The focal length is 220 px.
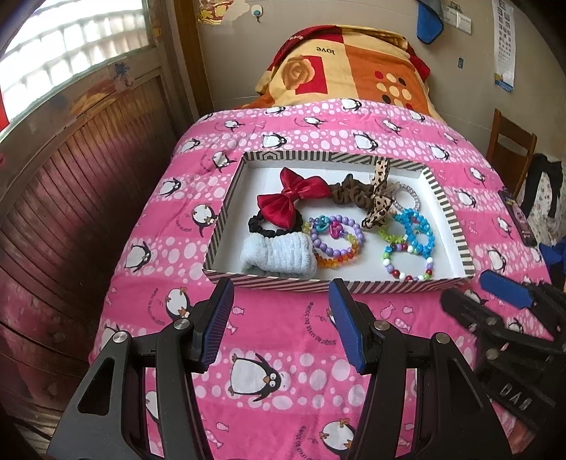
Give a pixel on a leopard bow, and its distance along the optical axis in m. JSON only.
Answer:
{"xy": [380, 202], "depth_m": 0.249}

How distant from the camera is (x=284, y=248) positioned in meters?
0.23

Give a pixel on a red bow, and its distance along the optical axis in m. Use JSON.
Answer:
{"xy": [293, 198], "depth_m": 0.295}

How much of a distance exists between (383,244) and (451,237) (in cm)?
11.3

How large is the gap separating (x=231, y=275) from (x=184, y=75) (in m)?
0.72

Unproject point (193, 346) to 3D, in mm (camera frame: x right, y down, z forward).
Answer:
(-32, 42, 67)

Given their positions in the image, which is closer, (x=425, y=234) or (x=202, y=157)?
(x=425, y=234)

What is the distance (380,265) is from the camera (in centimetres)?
24.7

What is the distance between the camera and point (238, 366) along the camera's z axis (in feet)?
0.62

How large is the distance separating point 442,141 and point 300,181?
0.42 metres

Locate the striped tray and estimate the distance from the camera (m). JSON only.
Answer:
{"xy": [449, 212], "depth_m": 0.254}

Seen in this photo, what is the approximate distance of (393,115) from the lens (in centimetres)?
44.1

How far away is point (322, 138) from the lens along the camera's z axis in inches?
16.39

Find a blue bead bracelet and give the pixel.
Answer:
[415,230]

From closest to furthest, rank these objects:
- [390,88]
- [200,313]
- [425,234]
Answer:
1. [200,313]
2. [425,234]
3. [390,88]

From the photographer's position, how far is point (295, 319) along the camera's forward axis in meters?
0.22

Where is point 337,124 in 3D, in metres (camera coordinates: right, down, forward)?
(0.129, -0.243, 0.438)

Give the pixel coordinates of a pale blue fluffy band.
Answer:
(277, 255)

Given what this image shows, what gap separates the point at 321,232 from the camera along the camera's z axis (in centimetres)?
28.2

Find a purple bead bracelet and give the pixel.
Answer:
(336, 237)

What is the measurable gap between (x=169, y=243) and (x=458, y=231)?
16.14 inches

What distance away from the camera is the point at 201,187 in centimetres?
35.6

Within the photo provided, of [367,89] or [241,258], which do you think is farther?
[367,89]
